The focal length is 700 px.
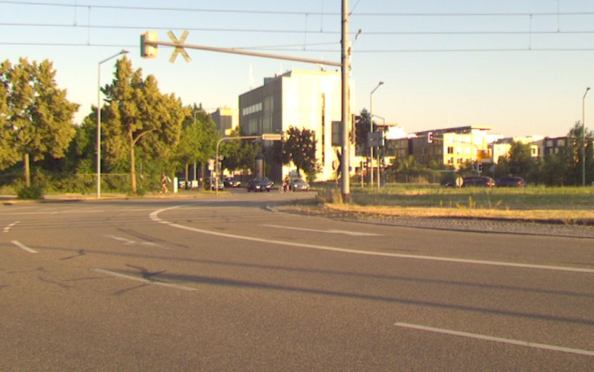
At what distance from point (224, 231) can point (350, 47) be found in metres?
11.5

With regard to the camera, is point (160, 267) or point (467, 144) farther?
point (467, 144)

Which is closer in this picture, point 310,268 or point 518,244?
point 310,268

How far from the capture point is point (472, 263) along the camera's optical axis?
35.8 feet

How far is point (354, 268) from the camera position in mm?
10662

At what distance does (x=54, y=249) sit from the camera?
14196mm

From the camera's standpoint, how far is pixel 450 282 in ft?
30.2

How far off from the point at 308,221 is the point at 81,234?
6.29 meters

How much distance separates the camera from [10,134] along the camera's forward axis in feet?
147

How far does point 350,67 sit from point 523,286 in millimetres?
18853

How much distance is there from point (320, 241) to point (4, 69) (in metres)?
38.7

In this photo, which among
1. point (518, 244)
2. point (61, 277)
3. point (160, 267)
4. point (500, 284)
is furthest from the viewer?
point (518, 244)

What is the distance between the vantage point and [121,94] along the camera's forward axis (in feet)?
173

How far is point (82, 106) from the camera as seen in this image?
45.9 metres

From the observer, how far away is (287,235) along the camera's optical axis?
16568 mm

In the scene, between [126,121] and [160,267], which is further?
[126,121]

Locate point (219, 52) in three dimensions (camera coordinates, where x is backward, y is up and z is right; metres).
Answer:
(-25.96, 4.85, -2.88)

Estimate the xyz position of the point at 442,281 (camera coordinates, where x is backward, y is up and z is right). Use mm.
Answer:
(-9257, -1238, 1939)

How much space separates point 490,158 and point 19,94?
50.7 meters

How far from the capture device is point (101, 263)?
479 inches

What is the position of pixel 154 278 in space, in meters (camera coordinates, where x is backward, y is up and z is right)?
(-10.16, -1.28, -2.02)

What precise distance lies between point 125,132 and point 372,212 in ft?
115

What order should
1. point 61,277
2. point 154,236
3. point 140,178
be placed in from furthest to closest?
point 140,178, point 154,236, point 61,277
